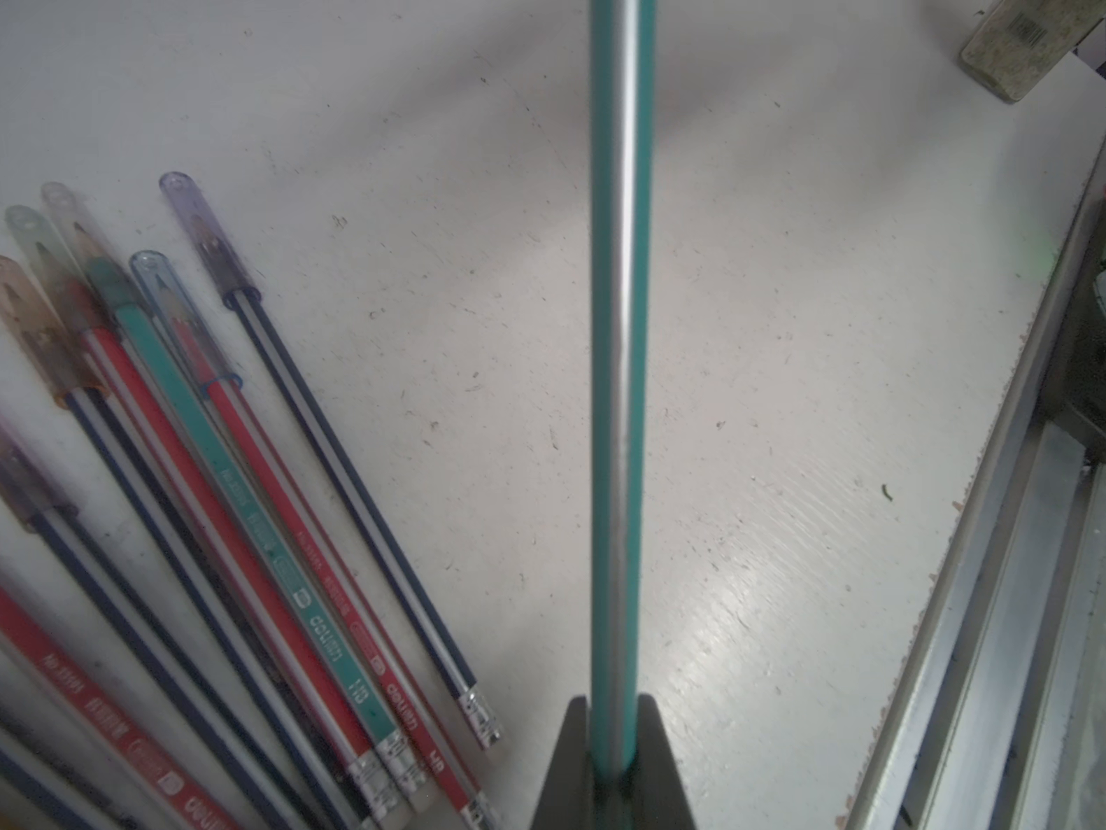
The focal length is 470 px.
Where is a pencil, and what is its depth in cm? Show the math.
Position in the image: (240, 292)
Edges: (170, 172), (498, 743)
Apparent size = √((498 - 170)² + (743 - 172)²) = 659 px
True size ≈ 20.3 cm
Distance = focal length · true size / apparent size = 470 · 20.3 / 659 = 14.5 cm
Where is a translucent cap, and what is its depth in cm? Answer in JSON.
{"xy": [49, 345], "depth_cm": 13.4}
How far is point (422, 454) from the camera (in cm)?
14.9
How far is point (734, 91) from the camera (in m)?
0.25
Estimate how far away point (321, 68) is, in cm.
19.0
